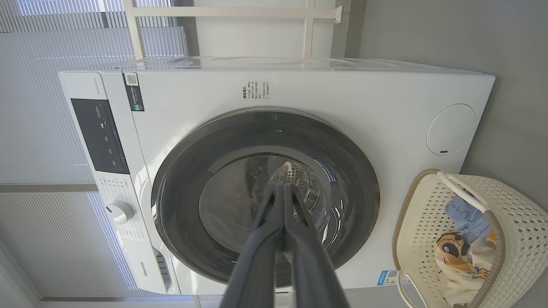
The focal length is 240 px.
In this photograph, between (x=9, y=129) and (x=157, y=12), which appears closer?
(x=157, y=12)

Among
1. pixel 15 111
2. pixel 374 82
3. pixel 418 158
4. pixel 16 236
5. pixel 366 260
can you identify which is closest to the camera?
pixel 374 82

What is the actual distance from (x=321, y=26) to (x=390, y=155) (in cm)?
93.5

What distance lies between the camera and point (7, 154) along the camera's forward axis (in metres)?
1.39

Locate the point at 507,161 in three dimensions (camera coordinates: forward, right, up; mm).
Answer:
(429, 434, -14)

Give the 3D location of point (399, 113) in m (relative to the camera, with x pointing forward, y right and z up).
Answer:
(0.453, 0.238, 0.077)

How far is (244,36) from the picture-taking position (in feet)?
3.92

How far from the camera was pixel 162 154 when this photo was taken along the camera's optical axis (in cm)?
46.7

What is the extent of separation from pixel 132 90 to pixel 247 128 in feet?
0.67

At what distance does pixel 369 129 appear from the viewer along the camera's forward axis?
46.5cm

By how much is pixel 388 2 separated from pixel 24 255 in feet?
8.87

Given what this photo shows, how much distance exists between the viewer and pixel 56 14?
112.0 centimetres

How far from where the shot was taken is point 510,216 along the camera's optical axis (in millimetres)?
350

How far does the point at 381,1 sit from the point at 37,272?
2786mm

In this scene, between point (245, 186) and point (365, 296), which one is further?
point (365, 296)

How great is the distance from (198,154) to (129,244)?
0.34 m

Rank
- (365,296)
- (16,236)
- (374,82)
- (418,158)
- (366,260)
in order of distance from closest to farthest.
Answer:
(374,82), (418,158), (366,260), (365,296), (16,236)

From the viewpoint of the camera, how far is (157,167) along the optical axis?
478 mm

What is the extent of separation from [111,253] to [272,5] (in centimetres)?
191.7

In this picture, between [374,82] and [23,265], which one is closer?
[374,82]

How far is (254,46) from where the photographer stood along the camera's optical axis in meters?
1.21

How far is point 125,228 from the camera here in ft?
1.82

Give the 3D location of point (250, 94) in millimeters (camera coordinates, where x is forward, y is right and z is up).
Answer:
(424, -40, 105)
